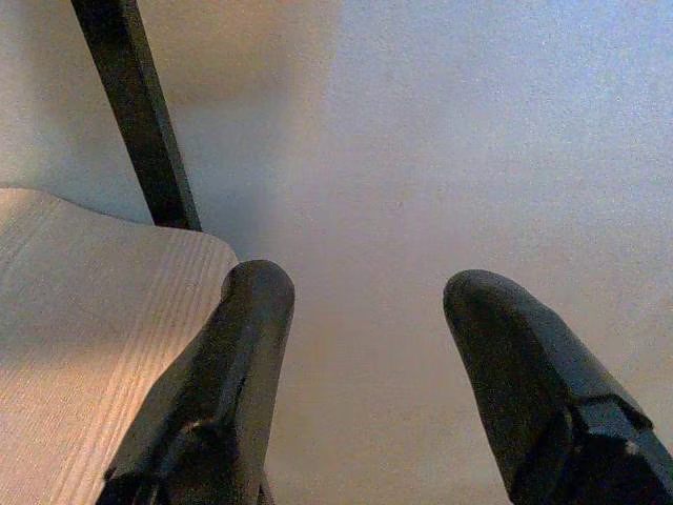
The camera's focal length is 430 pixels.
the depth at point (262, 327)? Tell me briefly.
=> Point (262, 327) has a depth from the camera of 7.5 centimeters.
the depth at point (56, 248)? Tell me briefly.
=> Point (56, 248) has a depth from the camera of 21.6 centimeters.
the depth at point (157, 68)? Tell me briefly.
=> Point (157, 68) has a depth from the camera of 22.7 centimeters.
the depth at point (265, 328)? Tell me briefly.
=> Point (265, 328) has a depth from the camera of 7.6 centimeters.
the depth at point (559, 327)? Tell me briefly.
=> Point (559, 327) has a depth from the camera of 7.3 centimeters.
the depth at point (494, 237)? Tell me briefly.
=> Point (494, 237) has a depth from the camera of 32.1 centimeters.
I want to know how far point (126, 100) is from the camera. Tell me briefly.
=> Relative to the camera, point (126, 100) sits at a depth of 20.7 centimeters.
